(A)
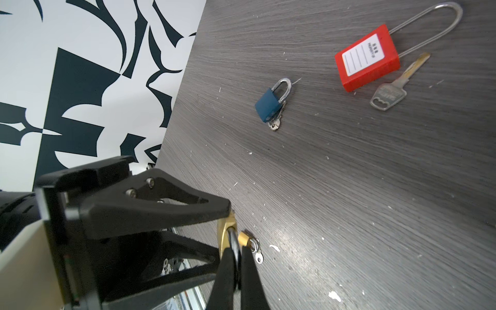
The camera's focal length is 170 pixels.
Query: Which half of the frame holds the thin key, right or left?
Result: right
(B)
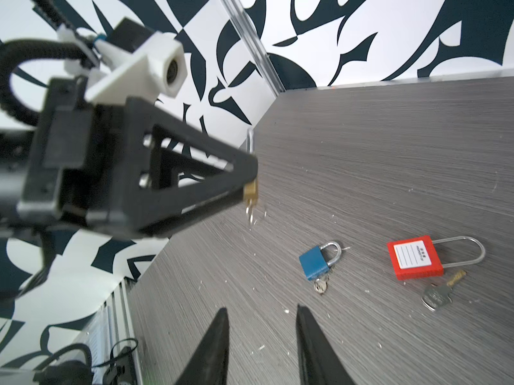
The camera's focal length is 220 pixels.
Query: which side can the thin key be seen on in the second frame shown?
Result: right
